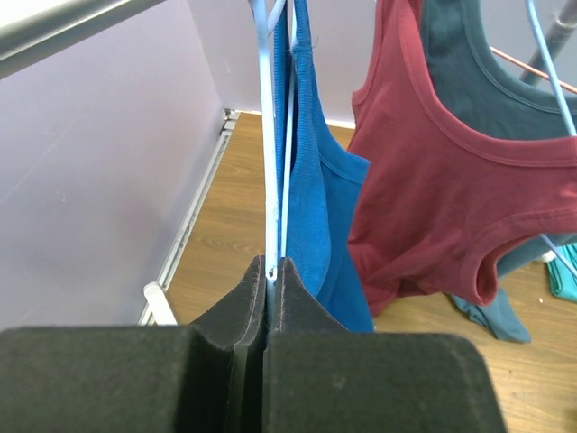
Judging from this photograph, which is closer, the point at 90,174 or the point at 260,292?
the point at 260,292

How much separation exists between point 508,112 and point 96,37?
0.494m

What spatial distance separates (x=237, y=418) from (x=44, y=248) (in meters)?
0.447

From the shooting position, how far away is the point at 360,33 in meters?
0.590

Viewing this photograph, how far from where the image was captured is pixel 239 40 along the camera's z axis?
65.6 centimetres

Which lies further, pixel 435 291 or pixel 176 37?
pixel 176 37

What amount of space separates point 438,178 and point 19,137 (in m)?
0.437

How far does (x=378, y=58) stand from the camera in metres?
0.387

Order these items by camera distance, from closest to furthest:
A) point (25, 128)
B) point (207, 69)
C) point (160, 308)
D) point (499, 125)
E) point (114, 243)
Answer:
point (25, 128), point (499, 125), point (114, 243), point (160, 308), point (207, 69)

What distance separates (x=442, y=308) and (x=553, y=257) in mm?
204

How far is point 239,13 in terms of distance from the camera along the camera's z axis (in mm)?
609

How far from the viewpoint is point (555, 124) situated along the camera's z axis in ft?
1.179

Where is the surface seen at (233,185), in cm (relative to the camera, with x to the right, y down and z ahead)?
(-11.7, -7.2, 71.6)

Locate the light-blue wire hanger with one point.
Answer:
[269,135]

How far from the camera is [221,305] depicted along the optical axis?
0.304ft

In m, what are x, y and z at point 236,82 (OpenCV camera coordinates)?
(-0.115, -0.294, 0.749)

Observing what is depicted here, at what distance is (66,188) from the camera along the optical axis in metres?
0.426

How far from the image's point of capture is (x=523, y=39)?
20.85 inches
